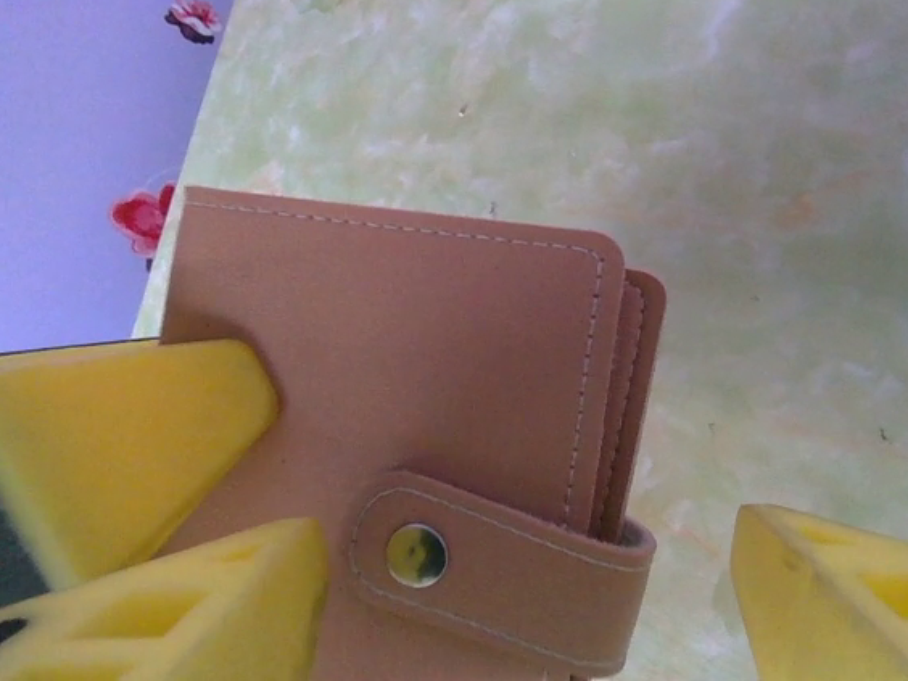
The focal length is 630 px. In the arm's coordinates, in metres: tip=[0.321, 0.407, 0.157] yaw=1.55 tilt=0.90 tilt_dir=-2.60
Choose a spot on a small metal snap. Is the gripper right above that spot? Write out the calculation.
Small metal snap: pixel (417, 556)
Spot straight below the gripper: (535, 540)
Offset right in the image ≈ -0.017 m
Offset up in the image ≈ -0.002 m
Image right, in the arm's axes = (cos(yaw), sin(yaw)) = (cos(1.55), sin(1.55)) = (0.021, 1.000)
Image up, in the arm's axes = (-sin(yaw), cos(yaw)) = (-1.000, 0.021)
Move = offset right × image right + offset up × image up = -0.017 × (0.021, 1.000) + (-0.002) × (-1.000, 0.021) = (0.002, -0.017) m
Goal = tip + move = (0.321, 0.407) + (0.002, -0.017) = (0.323, 0.390) m
Distance to move = √(0.002² + (-0.017)²) = 0.017 m
Lined up (within 0.02 m)? 0.017 < 0.02, so yes
